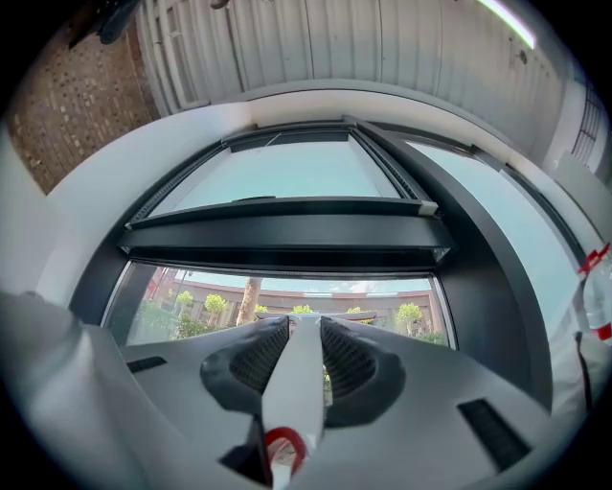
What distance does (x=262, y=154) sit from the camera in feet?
2.335

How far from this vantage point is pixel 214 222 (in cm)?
24.2

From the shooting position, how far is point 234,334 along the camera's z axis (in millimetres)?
72

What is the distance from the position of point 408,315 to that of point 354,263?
0.426 ft

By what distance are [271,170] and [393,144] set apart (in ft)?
1.473

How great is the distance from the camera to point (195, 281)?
28.2 centimetres

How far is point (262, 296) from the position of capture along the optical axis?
25.0cm

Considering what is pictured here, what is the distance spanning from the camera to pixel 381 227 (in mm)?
197

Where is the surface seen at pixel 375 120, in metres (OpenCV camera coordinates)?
(0.681, -1.217, 1.068)

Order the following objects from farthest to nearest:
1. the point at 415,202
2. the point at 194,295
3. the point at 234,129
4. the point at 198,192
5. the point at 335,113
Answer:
the point at 335,113
the point at 234,129
the point at 198,192
the point at 194,295
the point at 415,202

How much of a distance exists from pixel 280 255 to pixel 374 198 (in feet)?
0.605

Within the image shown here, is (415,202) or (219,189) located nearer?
(415,202)

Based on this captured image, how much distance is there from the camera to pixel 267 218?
23.1cm

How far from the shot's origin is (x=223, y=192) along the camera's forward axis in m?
0.482

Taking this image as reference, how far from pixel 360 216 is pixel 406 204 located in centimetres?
8.2

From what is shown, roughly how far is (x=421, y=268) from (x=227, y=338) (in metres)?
0.288

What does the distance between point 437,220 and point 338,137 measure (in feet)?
2.572

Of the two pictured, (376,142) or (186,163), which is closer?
(376,142)

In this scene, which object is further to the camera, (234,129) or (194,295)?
(234,129)

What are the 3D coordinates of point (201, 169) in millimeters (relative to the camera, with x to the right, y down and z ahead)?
(-539, -394, 599)

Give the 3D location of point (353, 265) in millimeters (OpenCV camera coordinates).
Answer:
(78, 33, 226)

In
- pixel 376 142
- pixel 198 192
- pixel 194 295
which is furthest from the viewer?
pixel 198 192

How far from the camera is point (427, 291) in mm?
214
